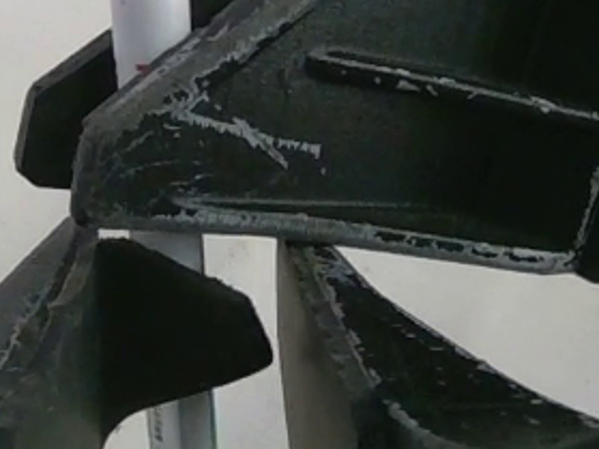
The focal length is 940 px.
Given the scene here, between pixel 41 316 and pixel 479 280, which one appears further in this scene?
pixel 479 280

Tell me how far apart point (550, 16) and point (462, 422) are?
0.283 ft

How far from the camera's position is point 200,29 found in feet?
0.422

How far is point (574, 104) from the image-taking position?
0.145m

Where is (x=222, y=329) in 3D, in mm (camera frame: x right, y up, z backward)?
(-11, -15, -135)

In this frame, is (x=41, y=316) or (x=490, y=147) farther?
(x=490, y=147)

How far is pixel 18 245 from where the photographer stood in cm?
35.0

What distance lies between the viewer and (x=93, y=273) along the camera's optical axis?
4.92 inches

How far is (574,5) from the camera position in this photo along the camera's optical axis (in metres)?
0.144

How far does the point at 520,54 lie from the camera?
0.482 ft

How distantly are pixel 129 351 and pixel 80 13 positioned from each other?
0.351 m

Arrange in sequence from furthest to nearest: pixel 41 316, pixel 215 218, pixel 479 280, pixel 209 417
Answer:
pixel 479 280 → pixel 209 417 → pixel 215 218 → pixel 41 316

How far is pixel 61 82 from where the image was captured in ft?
0.395

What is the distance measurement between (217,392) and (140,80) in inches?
9.73

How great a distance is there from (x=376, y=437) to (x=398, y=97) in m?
0.068

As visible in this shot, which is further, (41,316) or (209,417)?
(209,417)

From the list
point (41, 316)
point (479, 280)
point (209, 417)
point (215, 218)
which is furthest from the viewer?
point (479, 280)

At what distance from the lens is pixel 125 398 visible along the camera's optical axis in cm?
13.6

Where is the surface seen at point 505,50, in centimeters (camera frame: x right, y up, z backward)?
(3.1, 2.7, -14.5)

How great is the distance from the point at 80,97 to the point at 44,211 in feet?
0.834

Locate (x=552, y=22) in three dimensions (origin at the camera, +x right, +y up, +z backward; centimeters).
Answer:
(3.9, 3.1, -14.6)

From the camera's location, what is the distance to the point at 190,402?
14.1 cm

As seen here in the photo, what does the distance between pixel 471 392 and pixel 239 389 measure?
10.80 inches
